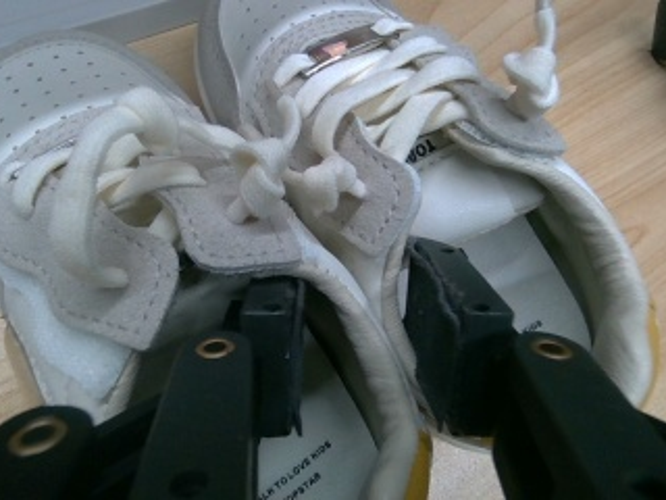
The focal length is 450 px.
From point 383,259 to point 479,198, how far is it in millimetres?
32

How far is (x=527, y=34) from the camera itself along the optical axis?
202 mm

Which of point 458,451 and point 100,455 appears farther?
point 458,451

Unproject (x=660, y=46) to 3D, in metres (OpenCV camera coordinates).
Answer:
(0.142, -0.088, 0.201)

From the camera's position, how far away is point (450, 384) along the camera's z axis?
3.04 inches

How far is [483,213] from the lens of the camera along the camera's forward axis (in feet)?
0.358

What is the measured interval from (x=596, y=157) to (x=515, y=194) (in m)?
0.101

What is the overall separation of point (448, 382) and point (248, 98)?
3.37 inches

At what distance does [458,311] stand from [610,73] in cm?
18.4

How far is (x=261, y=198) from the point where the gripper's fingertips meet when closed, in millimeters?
37

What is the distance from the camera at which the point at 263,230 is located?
8.8 centimetres

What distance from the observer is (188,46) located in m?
0.167

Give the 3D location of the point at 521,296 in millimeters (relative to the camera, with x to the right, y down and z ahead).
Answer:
(47, 12, 114)

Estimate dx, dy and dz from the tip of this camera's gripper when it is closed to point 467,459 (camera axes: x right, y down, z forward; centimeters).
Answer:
(3.6, 5.6, 2.4)

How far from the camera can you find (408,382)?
93 mm

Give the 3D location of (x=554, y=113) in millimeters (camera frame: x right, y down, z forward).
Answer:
(91, -56, 189)

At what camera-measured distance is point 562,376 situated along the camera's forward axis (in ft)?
0.222

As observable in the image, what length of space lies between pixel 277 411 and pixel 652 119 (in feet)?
0.687

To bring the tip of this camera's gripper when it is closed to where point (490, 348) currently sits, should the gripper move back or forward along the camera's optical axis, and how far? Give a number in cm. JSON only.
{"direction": "back", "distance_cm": 3.8}

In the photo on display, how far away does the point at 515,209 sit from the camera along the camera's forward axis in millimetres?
111

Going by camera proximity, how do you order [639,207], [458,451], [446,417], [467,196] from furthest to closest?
1. [639,207]
2. [458,451]
3. [467,196]
4. [446,417]

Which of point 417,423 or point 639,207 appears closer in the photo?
point 417,423

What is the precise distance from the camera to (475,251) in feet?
0.368

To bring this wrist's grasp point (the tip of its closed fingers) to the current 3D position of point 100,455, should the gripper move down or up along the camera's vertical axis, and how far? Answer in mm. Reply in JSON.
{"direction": "down", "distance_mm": 20}

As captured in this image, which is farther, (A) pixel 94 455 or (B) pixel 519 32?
(B) pixel 519 32

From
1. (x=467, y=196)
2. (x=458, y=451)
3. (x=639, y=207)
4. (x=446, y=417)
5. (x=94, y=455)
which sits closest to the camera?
(x=94, y=455)

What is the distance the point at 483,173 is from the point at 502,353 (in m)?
0.051
